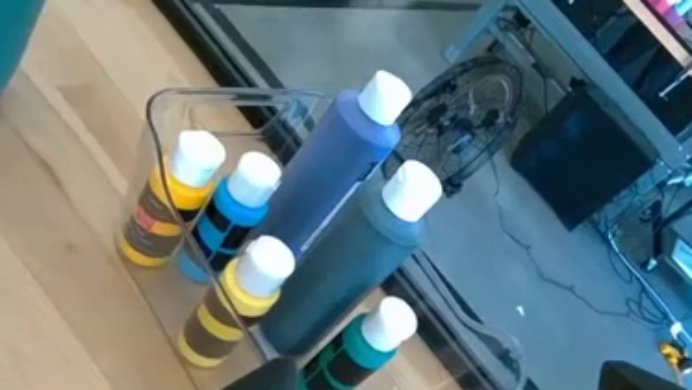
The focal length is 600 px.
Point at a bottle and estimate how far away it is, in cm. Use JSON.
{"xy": [373, 234], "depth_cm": 33.8}
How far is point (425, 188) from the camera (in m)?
0.33
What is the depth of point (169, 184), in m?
0.34
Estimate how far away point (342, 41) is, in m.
2.55
